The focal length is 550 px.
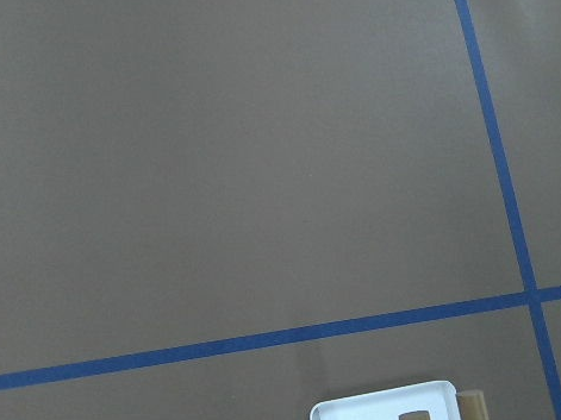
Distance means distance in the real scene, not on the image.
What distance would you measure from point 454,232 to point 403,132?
0.09m

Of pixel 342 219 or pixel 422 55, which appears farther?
pixel 422 55

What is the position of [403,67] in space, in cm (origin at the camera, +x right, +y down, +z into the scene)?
(10.0, -11.6, 45.4)

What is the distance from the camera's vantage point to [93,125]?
42.0 centimetres

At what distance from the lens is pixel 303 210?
417mm

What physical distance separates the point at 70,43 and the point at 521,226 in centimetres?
37.6

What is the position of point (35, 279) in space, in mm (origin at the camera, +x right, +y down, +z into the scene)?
(-171, 48, 388)

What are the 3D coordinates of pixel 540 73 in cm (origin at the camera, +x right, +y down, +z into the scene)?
(21.7, -11.4, 46.3)

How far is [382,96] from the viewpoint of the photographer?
0.45 metres

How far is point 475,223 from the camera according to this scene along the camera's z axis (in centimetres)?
42.5

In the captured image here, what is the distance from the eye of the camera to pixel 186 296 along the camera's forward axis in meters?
0.39

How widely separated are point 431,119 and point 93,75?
0.870 ft

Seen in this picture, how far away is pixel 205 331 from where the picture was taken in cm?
38.8

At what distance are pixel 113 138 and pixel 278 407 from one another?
0.23 meters

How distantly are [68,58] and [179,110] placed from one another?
0.305 ft

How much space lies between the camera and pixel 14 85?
1.389 feet

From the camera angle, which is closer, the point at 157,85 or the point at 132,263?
the point at 132,263

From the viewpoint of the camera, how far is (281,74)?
44.3 cm

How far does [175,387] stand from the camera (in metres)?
0.38

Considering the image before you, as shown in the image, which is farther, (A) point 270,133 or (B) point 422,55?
(B) point 422,55

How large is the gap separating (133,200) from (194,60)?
122 mm

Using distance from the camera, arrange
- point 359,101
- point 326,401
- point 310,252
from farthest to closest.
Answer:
point 359,101 > point 310,252 > point 326,401

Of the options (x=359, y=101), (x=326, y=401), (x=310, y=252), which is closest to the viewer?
(x=326, y=401)
